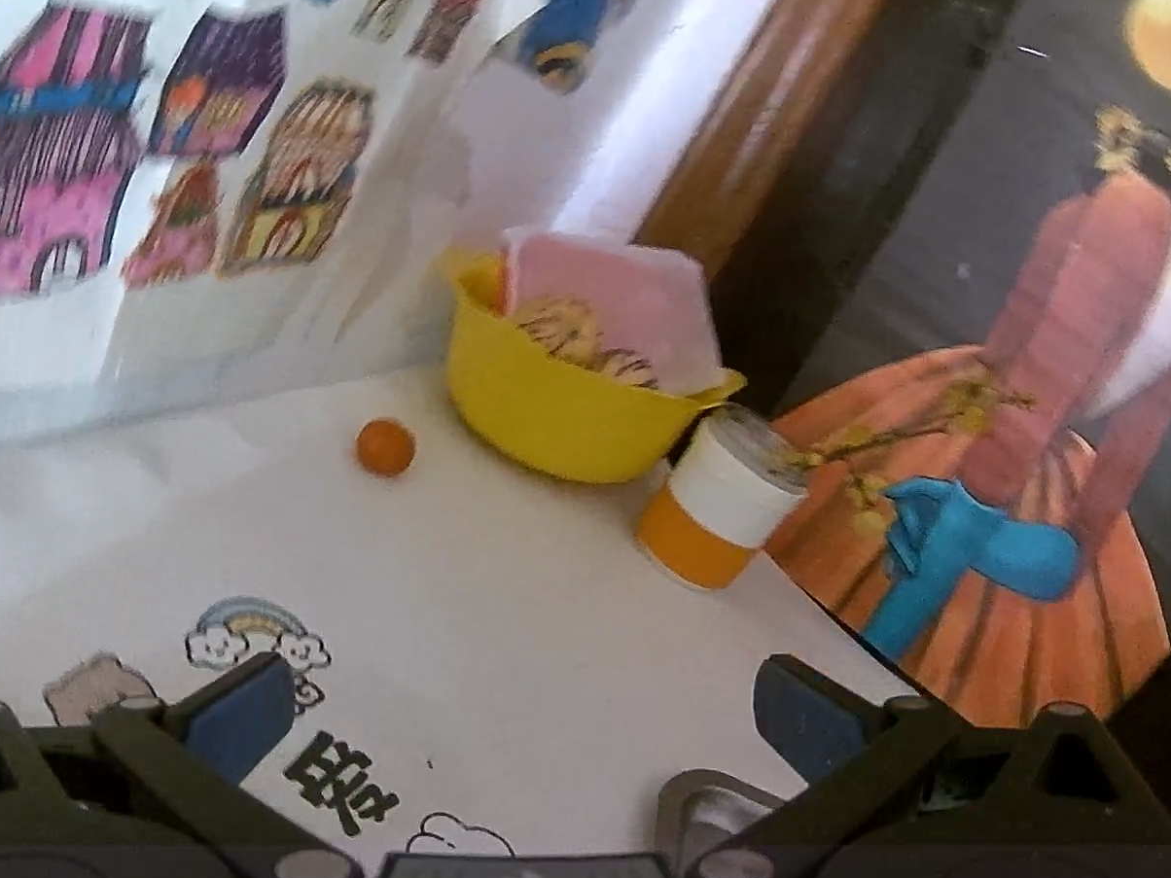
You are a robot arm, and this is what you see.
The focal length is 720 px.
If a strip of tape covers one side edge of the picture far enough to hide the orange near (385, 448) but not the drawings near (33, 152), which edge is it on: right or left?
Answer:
Right.
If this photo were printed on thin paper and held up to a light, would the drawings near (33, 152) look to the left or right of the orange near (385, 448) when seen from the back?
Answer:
Right.
